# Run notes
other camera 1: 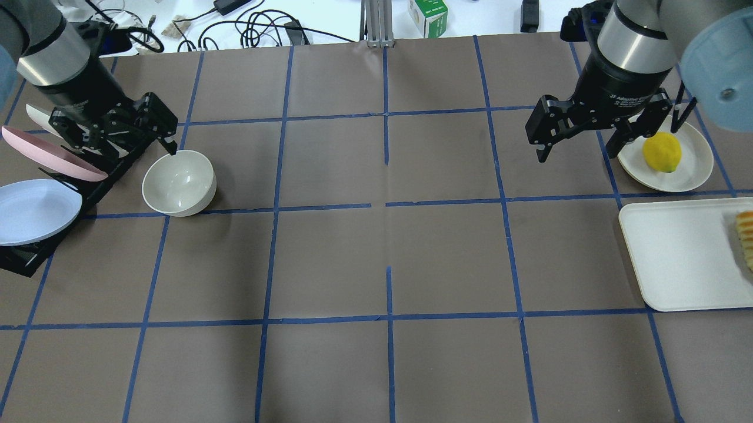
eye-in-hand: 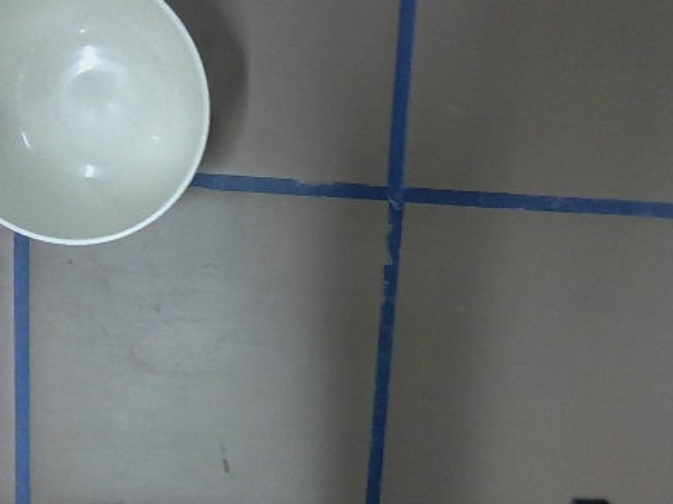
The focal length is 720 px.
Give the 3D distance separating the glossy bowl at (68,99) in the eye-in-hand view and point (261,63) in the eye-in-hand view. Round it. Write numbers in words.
Twelve centimetres
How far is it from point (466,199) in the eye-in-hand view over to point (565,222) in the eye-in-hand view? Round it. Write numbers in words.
Seven centimetres
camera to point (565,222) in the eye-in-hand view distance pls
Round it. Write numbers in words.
Forty-seven centimetres
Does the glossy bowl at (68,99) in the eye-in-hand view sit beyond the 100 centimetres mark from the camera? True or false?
False
